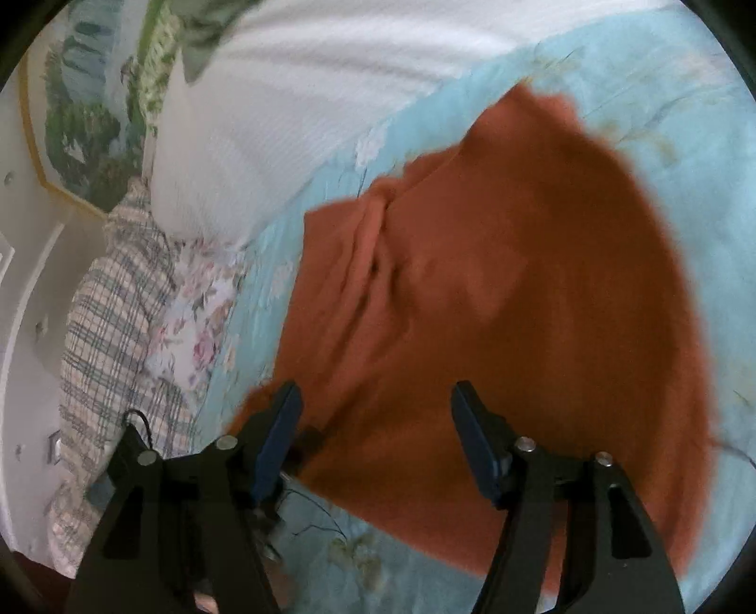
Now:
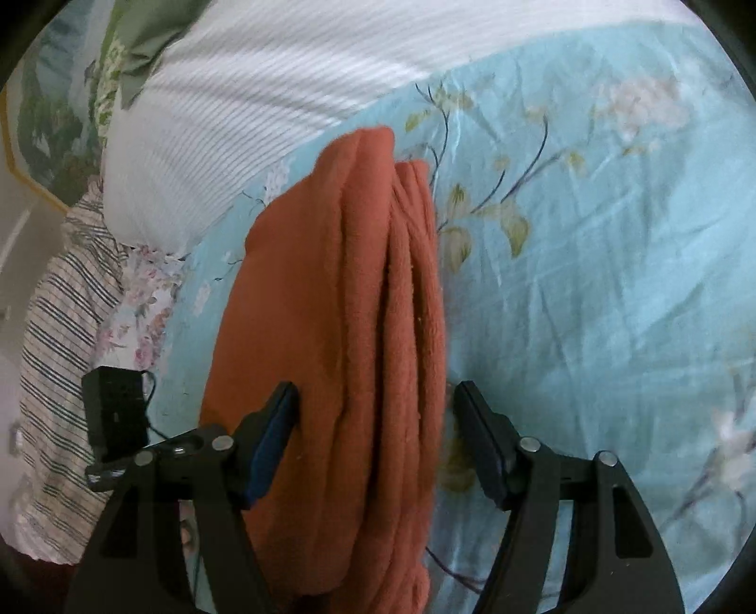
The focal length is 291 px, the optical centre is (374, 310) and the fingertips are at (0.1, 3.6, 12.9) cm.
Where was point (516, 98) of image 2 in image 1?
[615, 64]
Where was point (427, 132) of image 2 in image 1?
[548, 88]
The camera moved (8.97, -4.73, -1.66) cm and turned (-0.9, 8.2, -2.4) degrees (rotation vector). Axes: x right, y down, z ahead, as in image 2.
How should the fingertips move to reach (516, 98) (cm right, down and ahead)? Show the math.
Match in image 1: (615, 64)
Lens distortion: too large to triangulate
Depth ≈ 14.1 cm
Right of the camera ≈ 9.6 cm
Down from the camera ≈ -14.4 cm
Offset = (right, down, depth) - fingertips = (9.6, -14.4, 14.1) - (0.1, 3.6, 12.9) = (9.5, -18.0, 1.2) cm
Between the fingers? no
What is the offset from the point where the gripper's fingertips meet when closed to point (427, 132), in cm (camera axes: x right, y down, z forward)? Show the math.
Match in image 1: (548, 88)
Lens distortion: too large to triangulate
Depth ≈ 19.3 cm
Right of the camera ≈ 4.1 cm
Down from the camera ≈ -13.8 cm
Offset = (right, down, depth) - fingertips = (4.1, -13.8, 19.3) - (0.1, 3.6, 12.9) = (4.0, -17.4, 6.4) cm
Between the fingers? no
